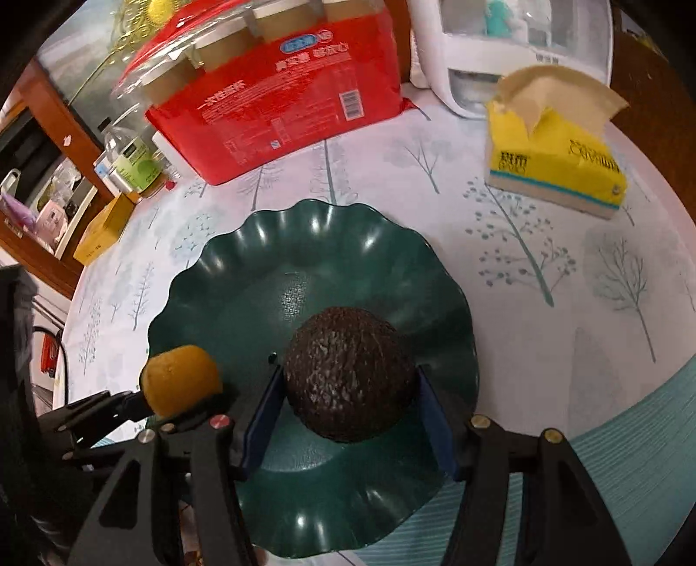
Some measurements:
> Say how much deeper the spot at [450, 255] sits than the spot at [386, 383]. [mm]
77mm
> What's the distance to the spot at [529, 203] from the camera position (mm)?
174mm
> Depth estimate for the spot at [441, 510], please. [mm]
106mm
